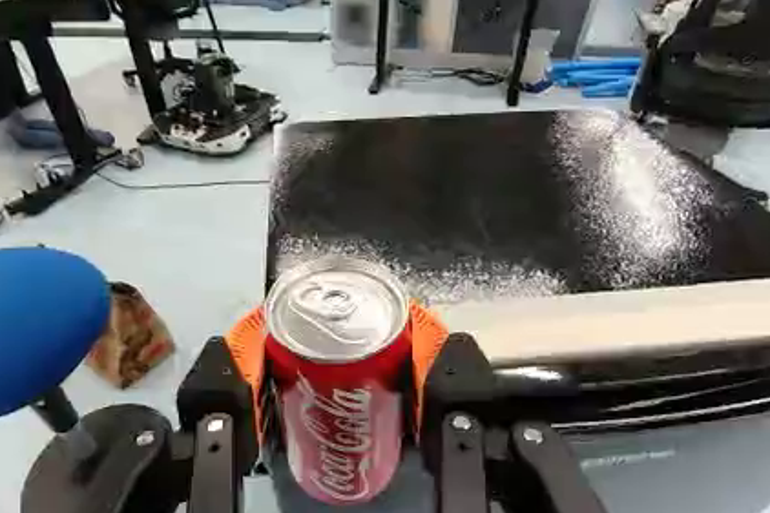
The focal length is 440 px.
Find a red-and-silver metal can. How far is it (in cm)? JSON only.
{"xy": [336, 311], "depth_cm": 16.1}
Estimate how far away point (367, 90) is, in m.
2.919
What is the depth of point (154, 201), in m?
1.872
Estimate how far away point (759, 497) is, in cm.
36.7
